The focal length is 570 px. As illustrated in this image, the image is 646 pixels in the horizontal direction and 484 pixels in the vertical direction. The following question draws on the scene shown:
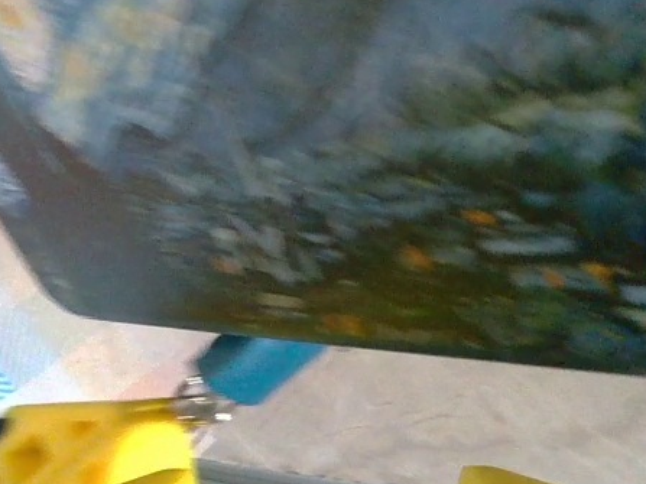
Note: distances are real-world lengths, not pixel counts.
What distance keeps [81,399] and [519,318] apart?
18.90 inches

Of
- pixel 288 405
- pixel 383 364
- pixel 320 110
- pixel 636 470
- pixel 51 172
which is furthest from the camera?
pixel 288 405

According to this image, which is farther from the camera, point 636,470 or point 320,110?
point 636,470

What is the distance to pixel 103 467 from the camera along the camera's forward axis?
110 mm

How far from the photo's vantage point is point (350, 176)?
65mm

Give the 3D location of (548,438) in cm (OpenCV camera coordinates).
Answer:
(6.8, 5.9, 16.8)

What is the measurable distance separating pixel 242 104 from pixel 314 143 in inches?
0.42

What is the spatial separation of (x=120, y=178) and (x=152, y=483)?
48 millimetres

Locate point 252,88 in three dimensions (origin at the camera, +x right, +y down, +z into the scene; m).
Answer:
(-0.008, -0.018, 0.067)

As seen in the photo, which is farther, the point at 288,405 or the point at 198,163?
the point at 288,405

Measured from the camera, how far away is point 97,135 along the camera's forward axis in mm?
91

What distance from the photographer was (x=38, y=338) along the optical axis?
45.0cm

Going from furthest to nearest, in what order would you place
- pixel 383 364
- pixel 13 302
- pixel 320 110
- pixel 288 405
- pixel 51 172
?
pixel 13 302
pixel 288 405
pixel 383 364
pixel 51 172
pixel 320 110

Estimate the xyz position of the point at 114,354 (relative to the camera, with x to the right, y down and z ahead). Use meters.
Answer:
(-0.134, 0.072, 0.358)

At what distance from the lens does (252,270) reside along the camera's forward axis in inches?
3.36

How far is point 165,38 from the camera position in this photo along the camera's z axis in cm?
7.1

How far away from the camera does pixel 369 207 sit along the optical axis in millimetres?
66

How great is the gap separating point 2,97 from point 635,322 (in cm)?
10.7

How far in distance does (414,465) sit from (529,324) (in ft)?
0.579

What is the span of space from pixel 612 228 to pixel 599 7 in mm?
19

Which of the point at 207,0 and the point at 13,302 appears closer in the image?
the point at 207,0

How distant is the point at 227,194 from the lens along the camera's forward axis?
0.079 metres

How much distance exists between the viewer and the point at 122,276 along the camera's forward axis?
112mm
